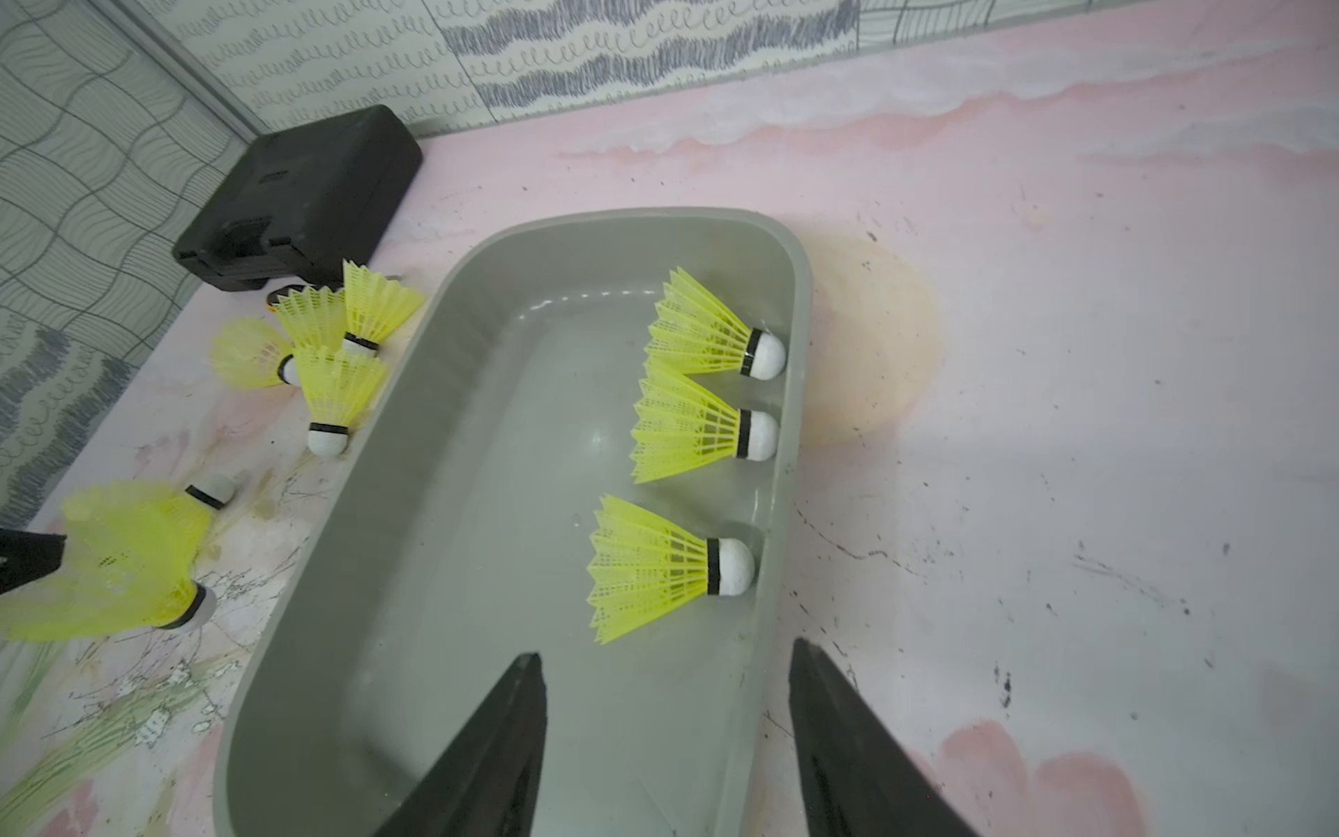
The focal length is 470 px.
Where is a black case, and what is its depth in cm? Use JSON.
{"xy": [300, 210], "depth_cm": 44.8}
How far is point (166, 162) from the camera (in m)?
0.598
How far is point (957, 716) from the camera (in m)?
0.195
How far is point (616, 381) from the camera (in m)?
0.321
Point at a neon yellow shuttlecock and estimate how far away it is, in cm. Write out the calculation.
Position in the image: (704, 341)
Opposite edges: (656, 306), (757, 378)
Size in pixels = √((757 - 656)² + (378 - 306)²) = 124 px
Real size ≈ 7.1 cm
Depth = focal length × real size / size in pixels = 470 × 7.1 / 124 = 26.9 cm
